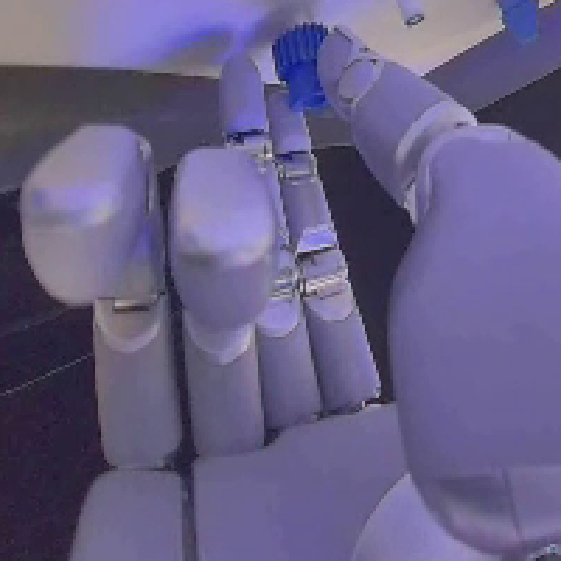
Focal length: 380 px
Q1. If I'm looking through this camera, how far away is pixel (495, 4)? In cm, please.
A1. 16.1 centimetres

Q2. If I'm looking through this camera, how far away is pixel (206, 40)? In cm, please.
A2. 12.3 centimetres

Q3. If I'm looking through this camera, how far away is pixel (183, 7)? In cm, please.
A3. 10.1 centimetres

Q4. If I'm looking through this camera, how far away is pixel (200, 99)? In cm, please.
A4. 18.3 centimetres

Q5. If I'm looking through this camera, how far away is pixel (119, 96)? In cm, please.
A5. 14.7 centimetres

